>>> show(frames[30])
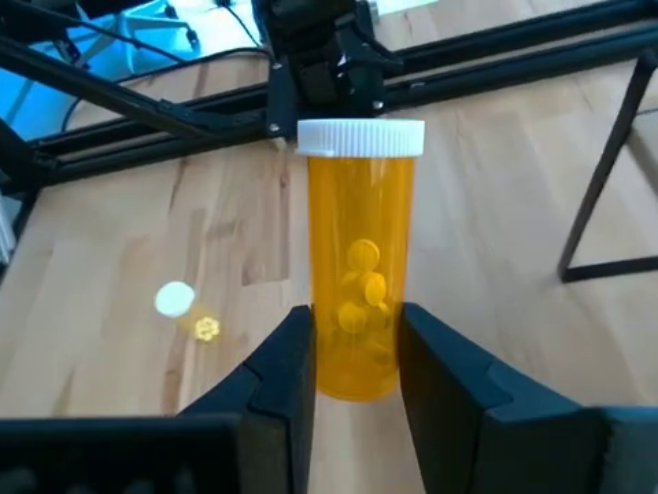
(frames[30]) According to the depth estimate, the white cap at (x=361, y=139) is 0.09 meters from the camera.
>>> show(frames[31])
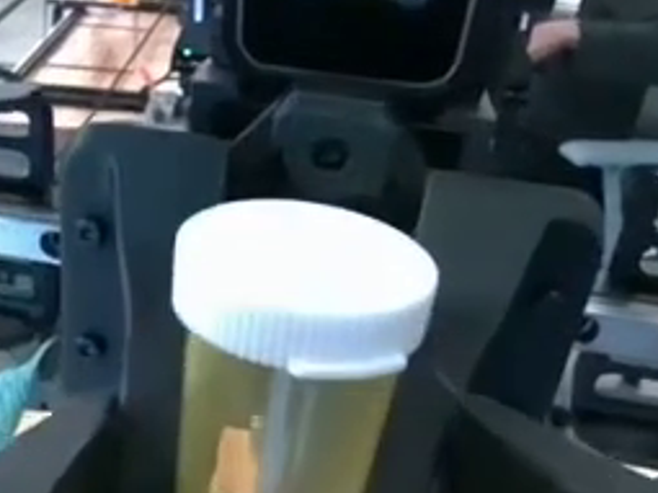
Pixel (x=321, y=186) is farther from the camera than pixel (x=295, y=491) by 0.09 meters.
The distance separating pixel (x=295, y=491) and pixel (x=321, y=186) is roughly 0.10 meters.
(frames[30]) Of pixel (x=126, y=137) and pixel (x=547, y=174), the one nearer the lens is pixel (x=547, y=174).
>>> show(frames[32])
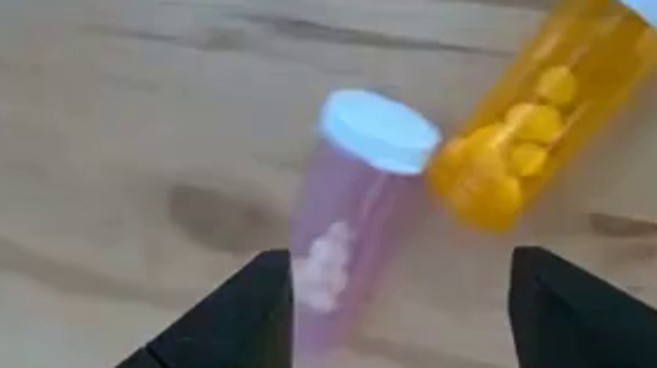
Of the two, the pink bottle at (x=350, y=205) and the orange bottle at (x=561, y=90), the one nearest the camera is the orange bottle.
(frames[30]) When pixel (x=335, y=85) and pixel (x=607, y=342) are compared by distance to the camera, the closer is pixel (x=607, y=342).
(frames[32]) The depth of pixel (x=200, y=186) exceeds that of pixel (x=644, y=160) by 0.04 meters.
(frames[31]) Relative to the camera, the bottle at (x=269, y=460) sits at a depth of 0.08 meters.
